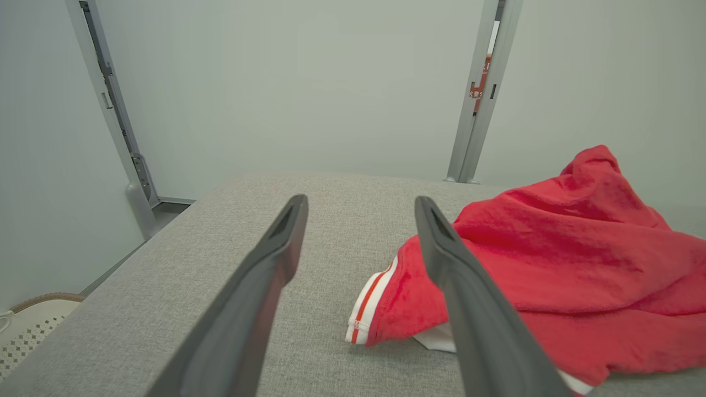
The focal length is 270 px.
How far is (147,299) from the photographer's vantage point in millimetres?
244

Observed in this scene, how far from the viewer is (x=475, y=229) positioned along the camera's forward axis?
0.243 meters

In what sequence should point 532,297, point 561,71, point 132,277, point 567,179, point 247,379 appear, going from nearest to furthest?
point 247,379 < point 532,297 < point 567,179 < point 132,277 < point 561,71

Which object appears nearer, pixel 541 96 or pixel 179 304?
pixel 179 304

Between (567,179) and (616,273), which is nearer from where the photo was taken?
(616,273)

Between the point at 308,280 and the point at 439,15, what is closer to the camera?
the point at 308,280

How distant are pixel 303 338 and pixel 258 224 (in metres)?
0.170

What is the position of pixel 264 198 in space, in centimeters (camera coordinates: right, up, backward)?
(-13.1, -1.3, -39.9)

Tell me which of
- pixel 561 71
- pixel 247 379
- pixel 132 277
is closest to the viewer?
pixel 247 379

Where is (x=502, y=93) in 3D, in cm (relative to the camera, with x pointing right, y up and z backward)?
(37.3, 24.0, -66.2)

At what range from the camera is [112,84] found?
74.4 cm

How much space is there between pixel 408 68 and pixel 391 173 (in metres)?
0.288

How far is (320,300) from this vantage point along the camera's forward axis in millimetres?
242

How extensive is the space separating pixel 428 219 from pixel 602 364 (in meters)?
0.201

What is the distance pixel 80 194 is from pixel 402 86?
0.762m

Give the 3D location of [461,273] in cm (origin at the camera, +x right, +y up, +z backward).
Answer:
(2.9, -2.3, -7.2)

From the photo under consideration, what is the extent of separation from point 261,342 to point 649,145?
1027 mm

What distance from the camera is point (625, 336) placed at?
0.604 ft

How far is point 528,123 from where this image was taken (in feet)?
2.259

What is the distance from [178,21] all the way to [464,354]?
88.9 centimetres

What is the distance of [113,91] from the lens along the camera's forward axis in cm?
75.6

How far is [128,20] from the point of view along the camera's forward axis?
665 mm

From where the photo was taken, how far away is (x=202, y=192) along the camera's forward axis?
896 mm
